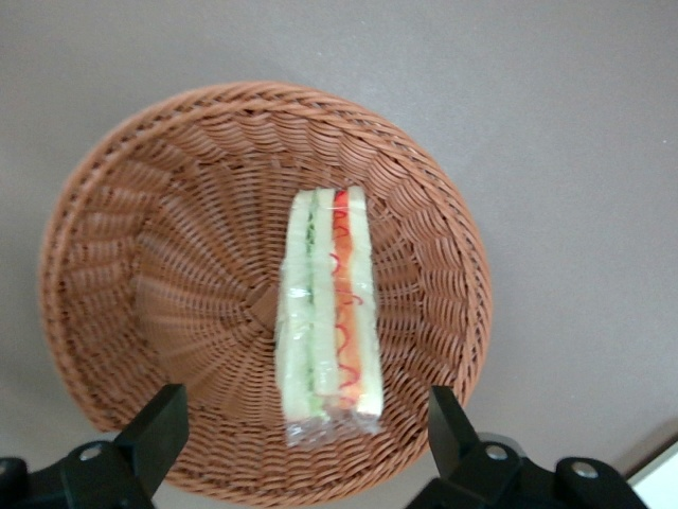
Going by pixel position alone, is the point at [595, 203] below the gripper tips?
no
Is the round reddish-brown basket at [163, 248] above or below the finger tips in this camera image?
above
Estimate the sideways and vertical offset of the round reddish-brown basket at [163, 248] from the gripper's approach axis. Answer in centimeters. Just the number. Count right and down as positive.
(-12, -4)
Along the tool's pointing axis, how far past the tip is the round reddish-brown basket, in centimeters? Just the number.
15
